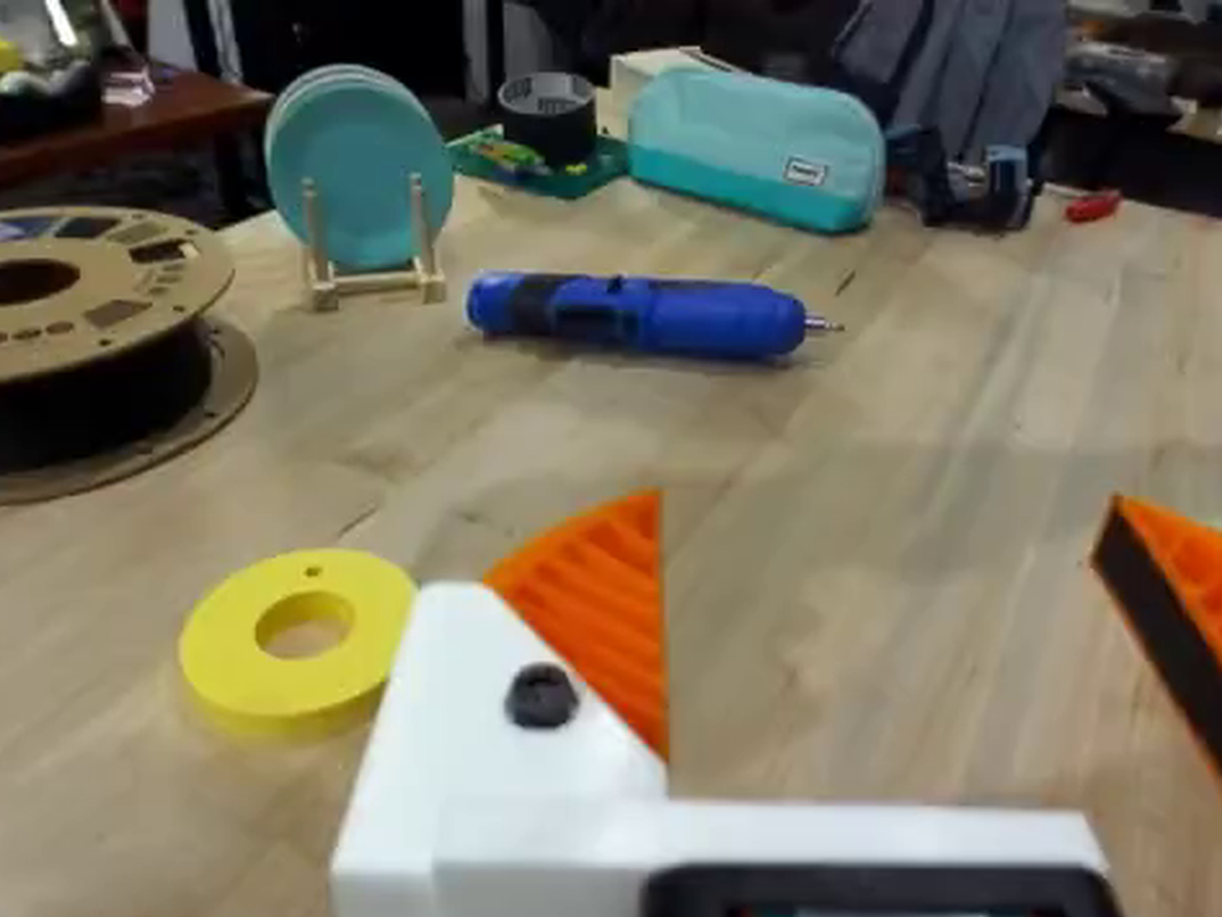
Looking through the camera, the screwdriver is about 55.6 cm away.
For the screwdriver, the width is 4.4 cm.
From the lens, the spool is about 43.0 cm away.
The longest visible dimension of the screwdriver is 20.8 cm.
